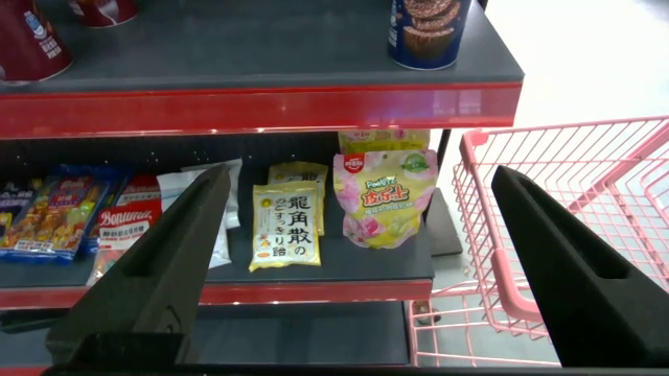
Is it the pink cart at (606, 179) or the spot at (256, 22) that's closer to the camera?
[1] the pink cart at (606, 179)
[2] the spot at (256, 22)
2
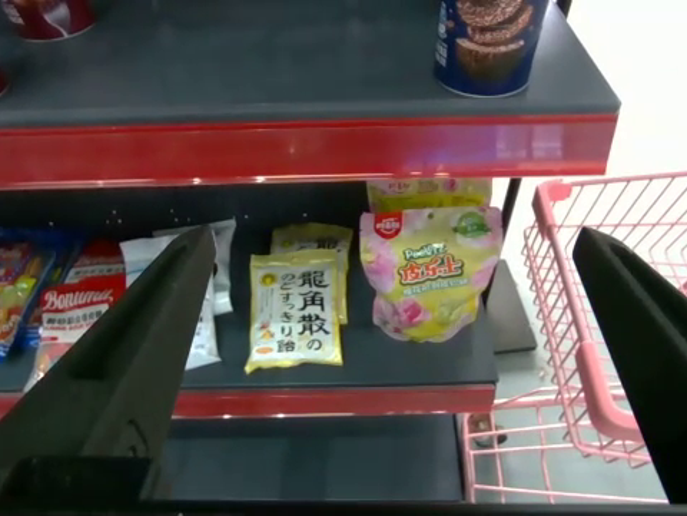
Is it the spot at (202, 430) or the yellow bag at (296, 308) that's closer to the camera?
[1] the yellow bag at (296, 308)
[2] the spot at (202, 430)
1
